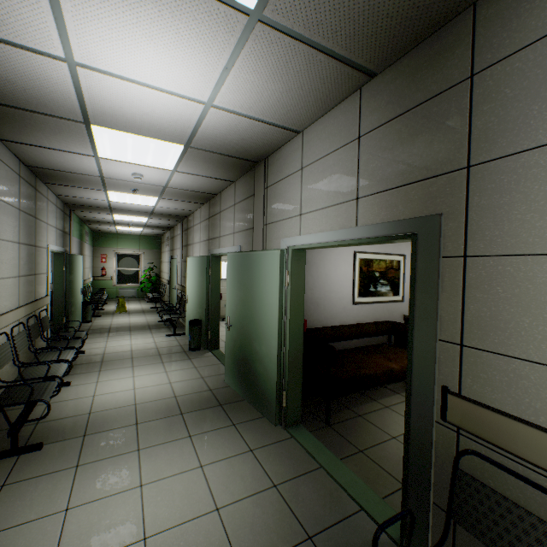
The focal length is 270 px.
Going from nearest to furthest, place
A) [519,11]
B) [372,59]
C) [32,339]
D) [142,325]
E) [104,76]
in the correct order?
1. [519,11]
2. [372,59]
3. [104,76]
4. [32,339]
5. [142,325]

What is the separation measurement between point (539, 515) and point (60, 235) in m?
8.37

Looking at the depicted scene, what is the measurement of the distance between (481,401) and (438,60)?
1961mm

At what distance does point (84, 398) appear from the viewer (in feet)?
12.2

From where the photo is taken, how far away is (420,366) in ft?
5.54

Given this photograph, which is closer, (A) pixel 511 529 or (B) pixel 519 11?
(A) pixel 511 529

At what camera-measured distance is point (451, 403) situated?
1509 millimetres

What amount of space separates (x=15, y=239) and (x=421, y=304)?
16.7ft

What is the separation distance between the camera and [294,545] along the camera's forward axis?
1826 mm

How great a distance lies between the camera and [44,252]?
5.19 m

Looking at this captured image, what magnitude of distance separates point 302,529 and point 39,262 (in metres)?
5.71

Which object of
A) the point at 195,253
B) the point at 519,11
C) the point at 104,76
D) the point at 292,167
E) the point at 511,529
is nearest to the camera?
the point at 511,529

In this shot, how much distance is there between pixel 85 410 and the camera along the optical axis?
342 centimetres

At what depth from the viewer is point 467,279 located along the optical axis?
4.88ft

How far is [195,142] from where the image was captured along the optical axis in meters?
3.20

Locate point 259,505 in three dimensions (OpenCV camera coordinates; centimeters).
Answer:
(-11, 180, 212)

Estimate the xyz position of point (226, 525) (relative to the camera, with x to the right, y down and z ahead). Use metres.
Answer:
(-0.33, 1.80, 1.96)

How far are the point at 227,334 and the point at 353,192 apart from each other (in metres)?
2.90

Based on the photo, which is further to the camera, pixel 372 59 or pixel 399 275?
pixel 399 275

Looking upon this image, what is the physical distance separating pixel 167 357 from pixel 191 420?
2.46 meters

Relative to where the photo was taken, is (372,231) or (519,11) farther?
(372,231)

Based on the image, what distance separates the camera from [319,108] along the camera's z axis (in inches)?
97.1

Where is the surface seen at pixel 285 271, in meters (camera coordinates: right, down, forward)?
(0.14, -0.02, 3.09)
